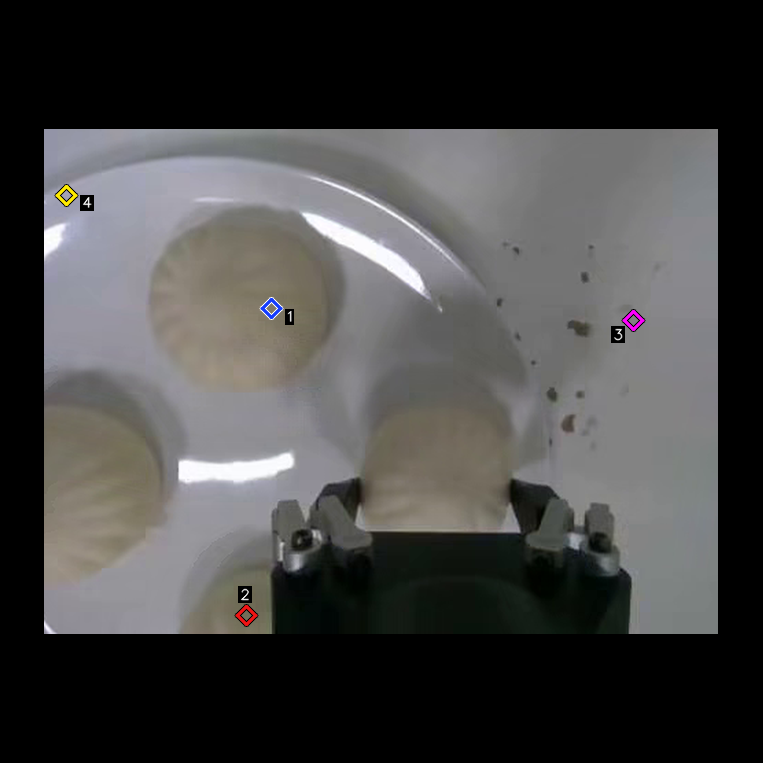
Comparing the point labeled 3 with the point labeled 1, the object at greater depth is the point labeled 3.
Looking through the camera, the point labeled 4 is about 8.3 in away.
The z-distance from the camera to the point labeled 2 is 9.6 in.
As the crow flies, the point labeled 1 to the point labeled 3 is 8.1 in.
